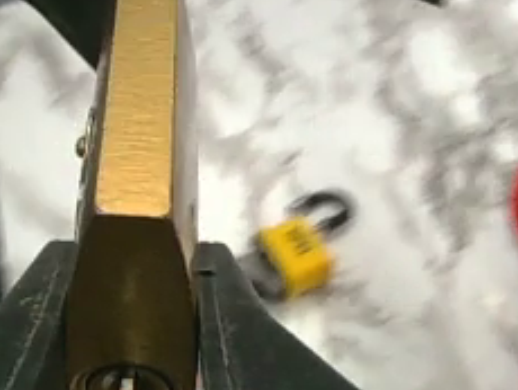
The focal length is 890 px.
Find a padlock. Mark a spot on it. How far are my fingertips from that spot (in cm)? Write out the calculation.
Where the fingertips would meet: pixel (138, 266), depth ~ 14.9 cm
Padlock: pixel (291, 262), depth ~ 54.8 cm
Ahead = object depth - fingertip depth = 54.8 - 14.9 = 39.9 cm
Right of the fingertips ~ 7.8 cm
Down from the fingertips ~ 5.1 cm
Distance = sqrt(ahead**2 + right**2 + down**2) = sqrt(39.9**2 + 7.8**2 + 5.1**2) = 41.0 cm
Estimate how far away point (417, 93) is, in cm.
66.6
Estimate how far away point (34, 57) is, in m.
0.742
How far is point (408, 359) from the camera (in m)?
0.529
